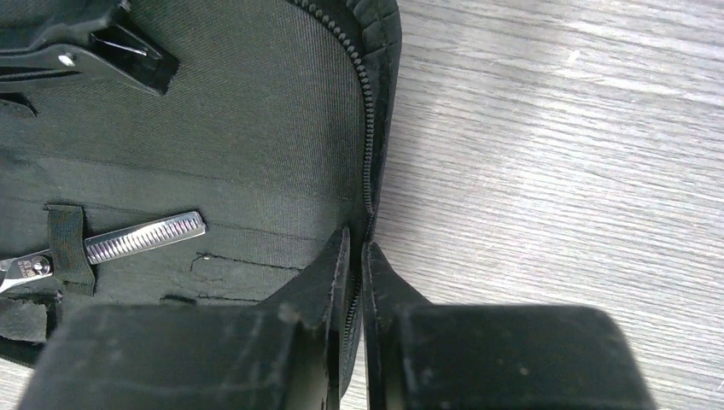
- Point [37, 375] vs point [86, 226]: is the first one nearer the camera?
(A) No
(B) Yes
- B
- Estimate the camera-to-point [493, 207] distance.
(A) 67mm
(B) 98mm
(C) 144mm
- C
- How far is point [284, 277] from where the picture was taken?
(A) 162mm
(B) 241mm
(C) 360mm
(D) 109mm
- A
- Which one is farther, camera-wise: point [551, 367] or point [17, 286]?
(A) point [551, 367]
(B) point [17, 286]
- B
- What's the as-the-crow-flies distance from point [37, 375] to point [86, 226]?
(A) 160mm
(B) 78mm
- A
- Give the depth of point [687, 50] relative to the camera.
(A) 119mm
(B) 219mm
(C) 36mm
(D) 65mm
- A
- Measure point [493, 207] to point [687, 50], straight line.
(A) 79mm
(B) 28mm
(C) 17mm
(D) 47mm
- A
